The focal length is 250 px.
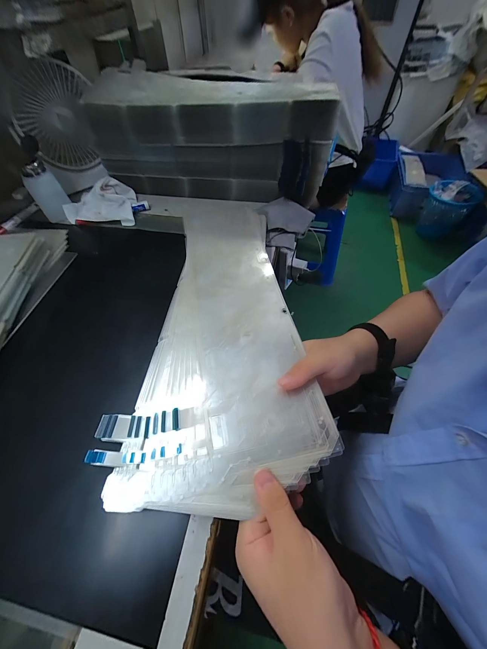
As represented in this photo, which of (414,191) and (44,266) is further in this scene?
(414,191)

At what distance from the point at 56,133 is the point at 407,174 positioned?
2.567 meters

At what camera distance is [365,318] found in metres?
2.200

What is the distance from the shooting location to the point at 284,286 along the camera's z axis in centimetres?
104.1

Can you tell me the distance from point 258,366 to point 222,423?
2.76 inches

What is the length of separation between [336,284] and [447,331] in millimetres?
1893

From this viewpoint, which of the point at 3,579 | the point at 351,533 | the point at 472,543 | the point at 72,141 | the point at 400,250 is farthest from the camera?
the point at 400,250

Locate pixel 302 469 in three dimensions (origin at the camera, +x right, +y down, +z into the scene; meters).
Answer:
(0.052, 0.127, 0.215)

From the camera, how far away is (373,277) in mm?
2129

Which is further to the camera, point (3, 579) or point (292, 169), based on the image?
point (292, 169)

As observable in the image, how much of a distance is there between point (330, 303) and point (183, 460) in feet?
6.695

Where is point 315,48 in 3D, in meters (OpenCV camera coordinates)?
(0.229, -0.875, 0.776)

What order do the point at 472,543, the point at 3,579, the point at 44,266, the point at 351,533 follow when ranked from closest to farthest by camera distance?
the point at 472,543 → the point at 3,579 → the point at 351,533 → the point at 44,266

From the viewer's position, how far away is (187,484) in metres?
0.215

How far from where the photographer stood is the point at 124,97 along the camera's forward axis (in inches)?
18.39

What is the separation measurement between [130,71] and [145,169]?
0.167 m

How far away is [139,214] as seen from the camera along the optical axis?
51.3 centimetres

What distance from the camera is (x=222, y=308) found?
1.072 ft

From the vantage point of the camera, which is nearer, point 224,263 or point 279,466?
point 279,466

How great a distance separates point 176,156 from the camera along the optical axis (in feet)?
1.521

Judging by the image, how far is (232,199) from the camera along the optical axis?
527 millimetres

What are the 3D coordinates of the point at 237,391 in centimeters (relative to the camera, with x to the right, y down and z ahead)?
(-0.6, 6.9, 25.4)

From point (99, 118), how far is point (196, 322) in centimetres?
43.0
